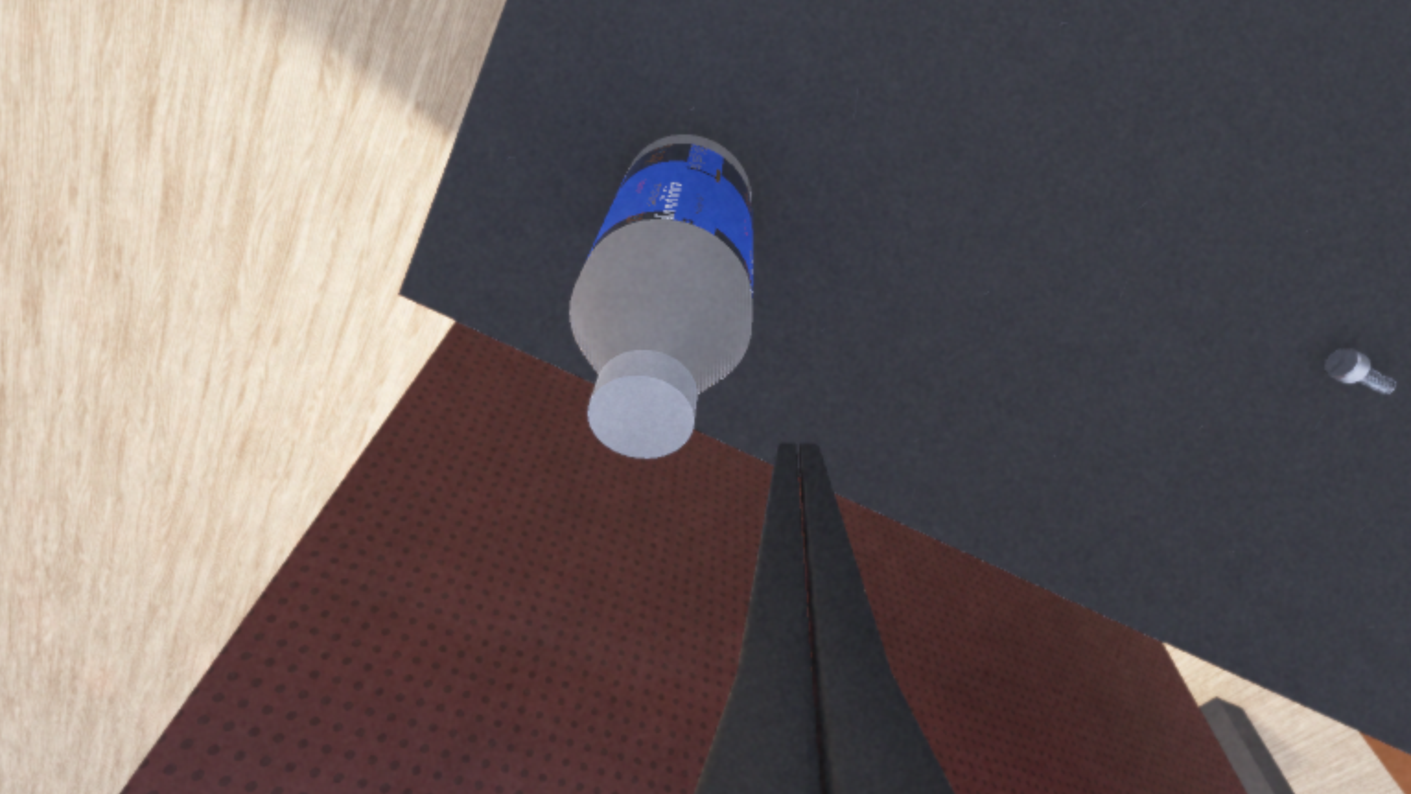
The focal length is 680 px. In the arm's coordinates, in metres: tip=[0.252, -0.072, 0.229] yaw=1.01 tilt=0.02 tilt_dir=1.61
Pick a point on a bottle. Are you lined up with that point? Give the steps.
Bottle: pixel (665, 293)
Going straight down, the gripper lands at: (772, 158)
Error right in the picture ≈ -0.037 m
Error up in the picture ≈ 0.000 m
Picture right, in the arm's axes = (cos(yaw), sin(yaw)) = (cos(1.01), sin(1.01)) = (0.532, 0.847)
Picture up, in the arm's axes = (-sin(yaw), cos(yaw)) = (-0.847, 0.532)
Move = error right · picture right + error up · picture up = -0.037 · (0.532, 0.847) + 0.000 · (-0.847, 0.532) = (-0.020, -0.031) m
Target = tip + move = (0.252, -0.072) + (-0.020, -0.031) = (0.232, -0.103) m
Distance to move = √((-0.020)² + (-0.031)²) = 0.037 m
Lined up (within 0.02 m)? 0.037 ≥ 0.02, so no
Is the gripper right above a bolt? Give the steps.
Bolt: pixel (1356, 369)
Going straight down, the gripper lands at: (772, 158)
Error right in the picture ≈ 0.333 m
Error up in the picture ≈ -0.112 m
Picture right, in the arm's axes = (cos(yaw), sin(yaw)) = (cos(1.01), sin(1.01)) = (0.532, 0.847)
Picture up, in the arm's axes = (-sin(yaw), cos(yaw)) = (-0.847, 0.532)
Move = error right · picture right + error up · picture up = 0.333 · (0.532, 0.847) + (-0.112) · (-0.847, 0.532) = (0.272, 0.222) m
Target = tip + move = (0.252, -0.072) + (0.272, 0.222) = (0.524, 0.150) m
Distance to move = √(0.272² + 0.222²) = 0.351 m
Lined up (within 0.02 m)? 0.351 ≥ 0.02, so no
